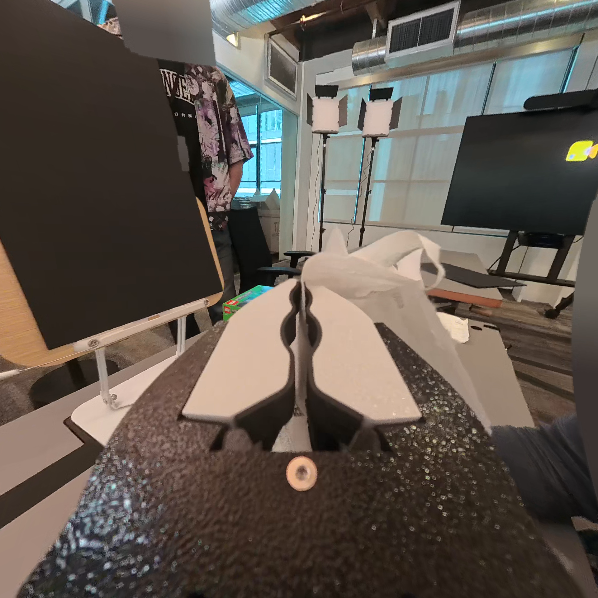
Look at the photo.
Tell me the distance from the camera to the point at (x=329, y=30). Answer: 3.49 meters
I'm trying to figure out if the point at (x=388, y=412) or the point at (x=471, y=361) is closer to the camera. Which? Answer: The point at (x=388, y=412)
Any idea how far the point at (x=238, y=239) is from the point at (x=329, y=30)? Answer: 4.06 meters
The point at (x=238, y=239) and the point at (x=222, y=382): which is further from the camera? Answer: The point at (x=238, y=239)
